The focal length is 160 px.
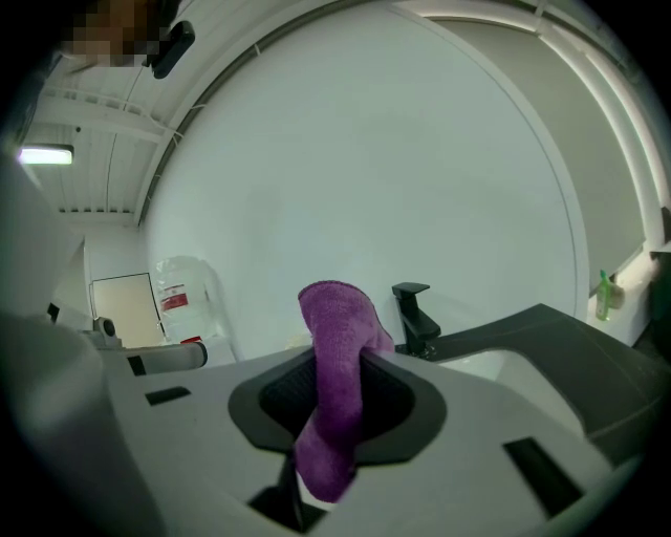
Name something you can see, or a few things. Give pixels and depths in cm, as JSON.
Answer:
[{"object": "purple cloth", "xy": [336, 387], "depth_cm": 7.8}, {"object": "black faucet", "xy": [416, 314], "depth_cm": 31.4}]

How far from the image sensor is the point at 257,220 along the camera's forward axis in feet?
1.875

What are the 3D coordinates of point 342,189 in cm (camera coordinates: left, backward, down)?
(-1.5, -44.7, -23.6)

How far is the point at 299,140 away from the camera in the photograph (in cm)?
48.0

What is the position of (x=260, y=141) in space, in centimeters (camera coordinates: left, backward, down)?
(33.6, -54.2, -55.3)

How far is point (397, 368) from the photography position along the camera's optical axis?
0.070 m

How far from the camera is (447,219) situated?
1.179 ft

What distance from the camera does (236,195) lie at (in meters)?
0.608

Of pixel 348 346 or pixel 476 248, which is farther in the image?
pixel 476 248

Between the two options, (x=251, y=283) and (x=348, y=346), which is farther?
(x=251, y=283)

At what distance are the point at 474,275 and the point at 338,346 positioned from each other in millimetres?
451

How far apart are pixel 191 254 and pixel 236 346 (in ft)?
2.115

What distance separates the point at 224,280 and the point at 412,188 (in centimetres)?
86.0

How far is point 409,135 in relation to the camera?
0.361 metres

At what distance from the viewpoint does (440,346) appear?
0.350 meters

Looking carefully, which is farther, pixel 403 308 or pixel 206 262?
pixel 206 262

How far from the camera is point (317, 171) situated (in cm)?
46.9

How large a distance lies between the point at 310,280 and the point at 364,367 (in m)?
0.440
